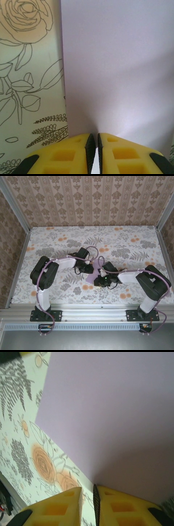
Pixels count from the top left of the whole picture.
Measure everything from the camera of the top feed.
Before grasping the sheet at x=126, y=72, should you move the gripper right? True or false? True
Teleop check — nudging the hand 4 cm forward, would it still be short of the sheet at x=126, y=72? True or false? False
